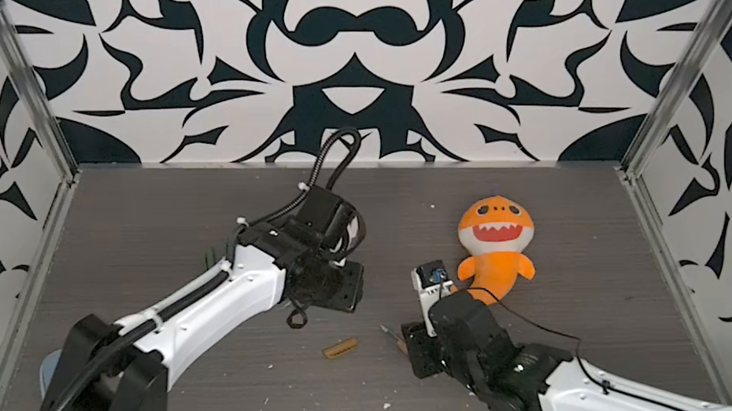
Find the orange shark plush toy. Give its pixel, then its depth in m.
(494, 231), 1.030 m
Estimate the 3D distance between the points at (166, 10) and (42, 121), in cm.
36.1
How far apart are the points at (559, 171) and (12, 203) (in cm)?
110.8
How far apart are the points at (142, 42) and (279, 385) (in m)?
0.652
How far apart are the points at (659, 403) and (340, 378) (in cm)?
50.6
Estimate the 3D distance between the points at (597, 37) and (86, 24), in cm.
91.0
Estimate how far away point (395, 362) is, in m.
0.968
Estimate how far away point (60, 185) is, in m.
1.285
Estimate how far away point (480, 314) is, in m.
0.655
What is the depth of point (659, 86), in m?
1.159
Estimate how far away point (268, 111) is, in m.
1.186
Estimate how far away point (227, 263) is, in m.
0.579
